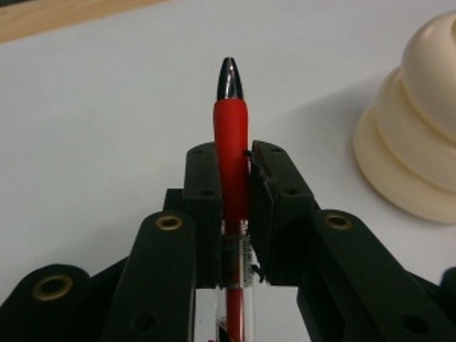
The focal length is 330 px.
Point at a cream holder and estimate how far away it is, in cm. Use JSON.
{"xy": [440, 129], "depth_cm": 17.1}
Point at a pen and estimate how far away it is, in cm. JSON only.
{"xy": [230, 108], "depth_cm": 10.0}
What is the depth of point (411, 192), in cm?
20.3
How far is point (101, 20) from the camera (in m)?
0.329
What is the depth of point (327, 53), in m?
0.315
